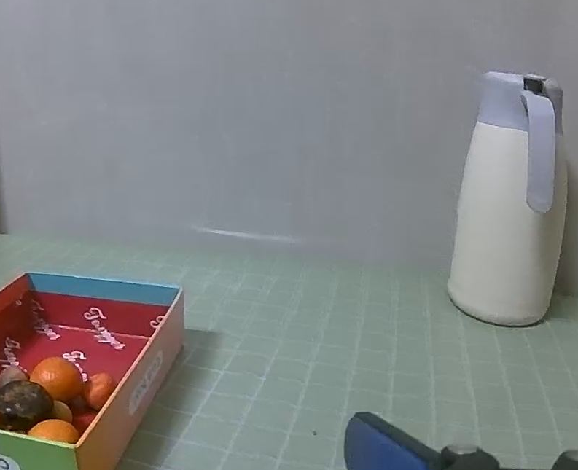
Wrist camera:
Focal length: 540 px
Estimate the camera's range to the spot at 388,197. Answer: about 69.5 centimeters
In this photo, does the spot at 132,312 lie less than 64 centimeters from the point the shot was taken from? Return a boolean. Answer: true
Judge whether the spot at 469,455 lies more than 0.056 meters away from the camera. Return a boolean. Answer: true
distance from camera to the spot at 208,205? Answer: about 75.3 centimeters
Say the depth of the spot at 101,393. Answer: about 38.0 centimeters
